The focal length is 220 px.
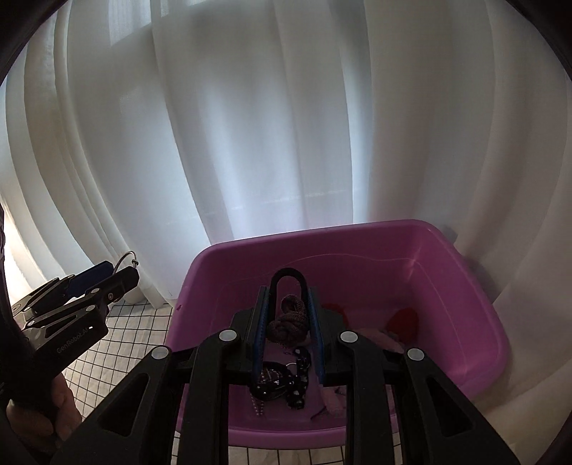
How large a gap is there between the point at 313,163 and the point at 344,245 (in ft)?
0.406

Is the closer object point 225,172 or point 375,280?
point 225,172

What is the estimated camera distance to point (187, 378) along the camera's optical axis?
0.063 meters

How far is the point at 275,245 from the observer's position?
1.004 feet

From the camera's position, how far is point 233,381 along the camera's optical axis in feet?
0.211

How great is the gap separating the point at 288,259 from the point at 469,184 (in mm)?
275

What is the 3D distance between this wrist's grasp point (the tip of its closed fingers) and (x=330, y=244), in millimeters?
192

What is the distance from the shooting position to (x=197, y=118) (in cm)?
23.5

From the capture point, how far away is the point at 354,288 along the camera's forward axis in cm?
35.8

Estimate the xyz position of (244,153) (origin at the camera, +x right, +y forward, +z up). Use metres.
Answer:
(-0.064, 0.302, 0.134)

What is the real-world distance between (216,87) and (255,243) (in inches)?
9.05

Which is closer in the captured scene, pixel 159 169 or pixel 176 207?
pixel 159 169

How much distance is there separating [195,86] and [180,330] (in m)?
0.304

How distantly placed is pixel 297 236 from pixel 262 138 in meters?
0.148

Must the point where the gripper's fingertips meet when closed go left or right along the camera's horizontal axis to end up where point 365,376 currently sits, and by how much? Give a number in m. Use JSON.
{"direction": "right", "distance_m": 0.023}

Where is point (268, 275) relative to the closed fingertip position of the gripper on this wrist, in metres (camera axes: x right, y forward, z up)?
(-0.030, 0.205, -0.011)

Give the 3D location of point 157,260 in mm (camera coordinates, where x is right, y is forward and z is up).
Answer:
(-232, 346, -29)

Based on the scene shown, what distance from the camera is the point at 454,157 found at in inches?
7.88

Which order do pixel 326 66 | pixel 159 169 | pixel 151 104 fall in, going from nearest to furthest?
pixel 326 66
pixel 151 104
pixel 159 169

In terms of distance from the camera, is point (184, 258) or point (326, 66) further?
point (184, 258)

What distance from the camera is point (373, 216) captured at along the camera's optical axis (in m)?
0.309

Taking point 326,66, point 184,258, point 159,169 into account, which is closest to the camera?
point 326,66

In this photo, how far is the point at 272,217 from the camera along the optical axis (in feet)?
1.221

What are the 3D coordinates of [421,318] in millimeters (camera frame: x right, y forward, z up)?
(221, 300, -123)

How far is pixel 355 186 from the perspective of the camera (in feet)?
0.992

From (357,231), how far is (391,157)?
0.112m

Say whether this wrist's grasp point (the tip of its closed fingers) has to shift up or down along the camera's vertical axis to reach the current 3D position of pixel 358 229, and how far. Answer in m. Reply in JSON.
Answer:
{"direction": "up", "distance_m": 0.057}
